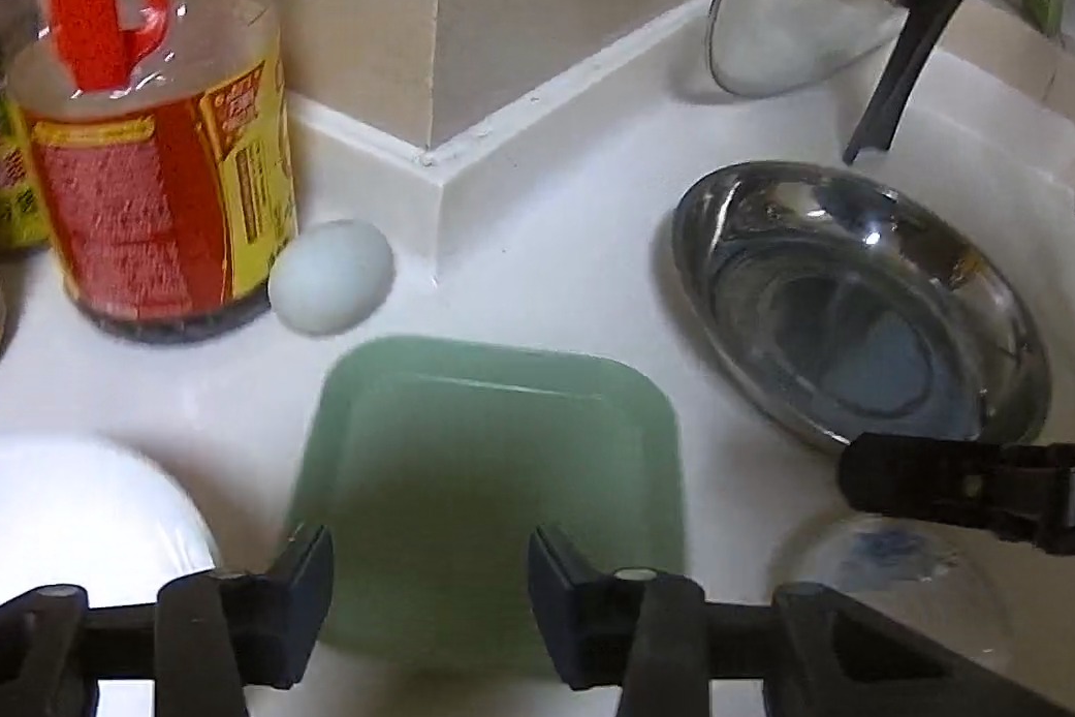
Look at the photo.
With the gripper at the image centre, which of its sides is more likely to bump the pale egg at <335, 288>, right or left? Left.
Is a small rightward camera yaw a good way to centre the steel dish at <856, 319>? Yes.
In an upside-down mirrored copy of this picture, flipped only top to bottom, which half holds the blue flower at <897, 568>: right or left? Right.
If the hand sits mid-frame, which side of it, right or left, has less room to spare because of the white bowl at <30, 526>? Left.
